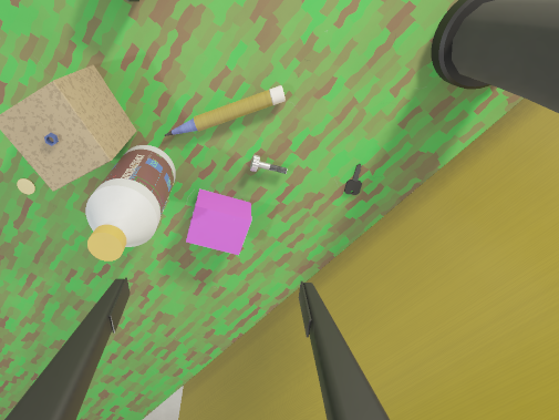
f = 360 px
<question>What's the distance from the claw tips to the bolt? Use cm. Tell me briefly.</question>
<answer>28.5 centimeters away.</answer>
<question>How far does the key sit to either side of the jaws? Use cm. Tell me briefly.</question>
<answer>15.2 centimeters to the right or so.</answer>
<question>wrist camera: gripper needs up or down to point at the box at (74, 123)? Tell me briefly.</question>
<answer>Nudge it up.</answer>
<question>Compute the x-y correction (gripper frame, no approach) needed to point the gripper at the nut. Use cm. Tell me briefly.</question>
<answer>15.6 centimeters to the left and 0.9 centimeters up.</answer>
